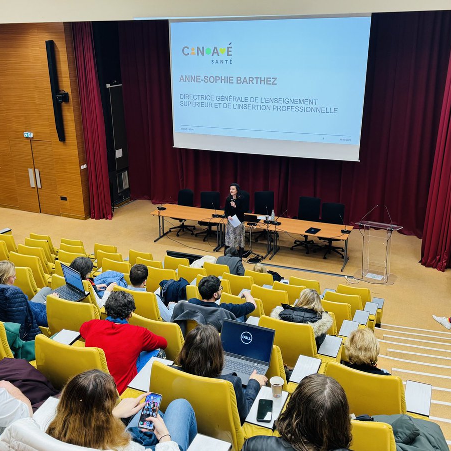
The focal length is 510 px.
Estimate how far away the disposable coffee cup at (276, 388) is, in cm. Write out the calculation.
Endpoints: (276, 376), (276, 398)
True size ≈ 14.2 cm
Size in pixels = 398 − 376 = 22 px
Depth = focal length × true size ÷ size in pixels = 510 × 14.2 ÷ 22 = 329.2 cm
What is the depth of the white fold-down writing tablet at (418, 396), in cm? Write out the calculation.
Endpoints: (418, 382), (418, 414)
True size ≈ 22.8 cm
Size in pixels = 414 − 382 = 32 px
Depth = focal length × true size ÷ size in pixels = 510 × 22.8 ÷ 32 = 363.4 cm
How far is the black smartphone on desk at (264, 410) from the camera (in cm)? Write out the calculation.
Endpoints: (264, 399), (264, 422)
True size ≈ 14.6 cm
Size in pixels = 422 − 399 = 23 px
Depth = focal length × true size ÷ size in pixels = 510 × 14.6 ÷ 23 = 323.7 cm
